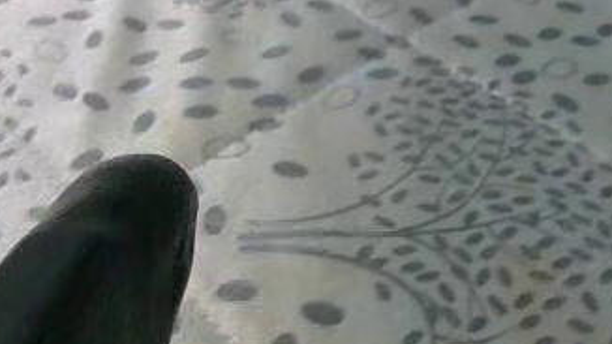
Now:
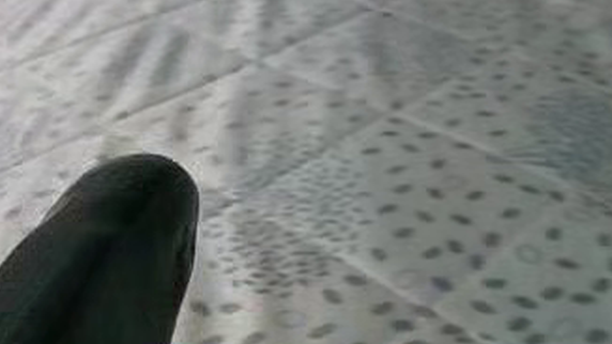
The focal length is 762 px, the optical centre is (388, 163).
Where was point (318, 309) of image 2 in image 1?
[272, 30]
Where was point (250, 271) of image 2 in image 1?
out of view
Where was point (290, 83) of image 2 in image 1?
out of view
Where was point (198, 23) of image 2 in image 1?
out of view
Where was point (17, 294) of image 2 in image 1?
on the gripper
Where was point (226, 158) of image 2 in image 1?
out of view
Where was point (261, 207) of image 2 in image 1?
out of view
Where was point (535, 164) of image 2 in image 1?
out of view
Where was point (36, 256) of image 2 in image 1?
on the gripper
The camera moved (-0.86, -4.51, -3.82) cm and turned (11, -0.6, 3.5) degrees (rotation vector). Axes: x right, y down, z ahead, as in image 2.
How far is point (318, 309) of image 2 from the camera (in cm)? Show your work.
Same point in image 1: (272, 30)
Lens distortion: small
Corrected for the turn = (272, 30) rotated by (-11, 0.6, -3.5) degrees = (278, 185)
Disparity in y = 185 - 309 = -124 px
Pixels from centre = 185 - 163 = 22 px
Depth = (focal length × move down - pixels from centre × move ahead) / disparity = (762 × (-4.51) - 22 × (-3.82)) / (-124) = (-3436.62 - (-84.04)) / (-124) = -3352.58 / (-124) = 27.0 cm
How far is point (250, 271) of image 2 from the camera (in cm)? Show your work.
Same point in image 1: out of view, so can't triangulate
Depth ≈ 29.0 cm
